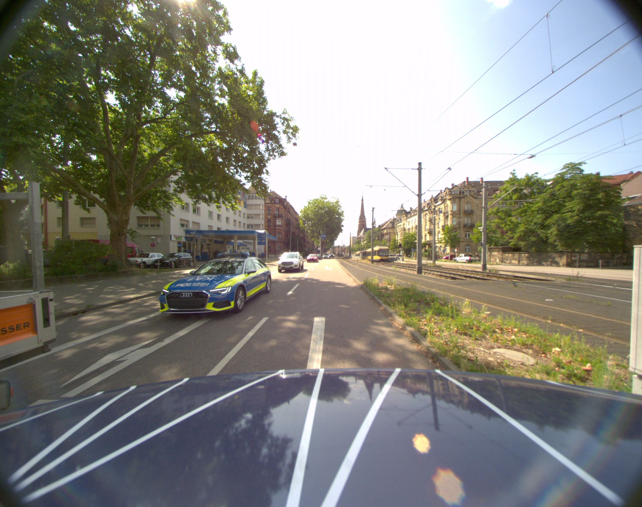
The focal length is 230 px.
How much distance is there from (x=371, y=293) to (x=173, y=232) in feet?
113

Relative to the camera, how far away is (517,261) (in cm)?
3214

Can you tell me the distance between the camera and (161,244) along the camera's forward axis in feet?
106

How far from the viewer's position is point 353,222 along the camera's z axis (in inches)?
1173

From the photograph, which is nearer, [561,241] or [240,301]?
[240,301]

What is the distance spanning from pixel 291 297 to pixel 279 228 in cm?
5786

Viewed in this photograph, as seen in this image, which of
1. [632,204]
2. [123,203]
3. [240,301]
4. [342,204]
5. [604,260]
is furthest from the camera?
[342,204]

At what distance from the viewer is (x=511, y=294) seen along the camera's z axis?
8236 mm

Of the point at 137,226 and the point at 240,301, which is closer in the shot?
the point at 240,301

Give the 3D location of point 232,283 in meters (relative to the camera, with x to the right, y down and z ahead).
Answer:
(-2.38, 0.74, 5.99)

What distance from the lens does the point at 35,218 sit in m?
35.2

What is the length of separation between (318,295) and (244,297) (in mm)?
3303

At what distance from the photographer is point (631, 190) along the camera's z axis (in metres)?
39.9

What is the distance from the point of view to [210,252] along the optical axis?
43.9 metres

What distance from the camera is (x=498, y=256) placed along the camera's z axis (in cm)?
3573

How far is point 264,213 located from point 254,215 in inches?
118

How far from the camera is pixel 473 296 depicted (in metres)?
7.80

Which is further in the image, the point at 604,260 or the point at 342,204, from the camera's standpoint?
the point at 342,204

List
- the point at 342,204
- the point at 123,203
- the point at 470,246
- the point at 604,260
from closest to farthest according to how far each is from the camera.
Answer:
the point at 123,203, the point at 604,260, the point at 470,246, the point at 342,204

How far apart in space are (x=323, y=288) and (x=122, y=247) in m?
15.4

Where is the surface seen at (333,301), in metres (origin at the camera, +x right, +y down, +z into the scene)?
(0.37, 1.56, 7.66)

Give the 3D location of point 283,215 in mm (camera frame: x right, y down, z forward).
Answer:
(-11717, -12317, 68542)

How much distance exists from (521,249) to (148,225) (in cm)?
5587
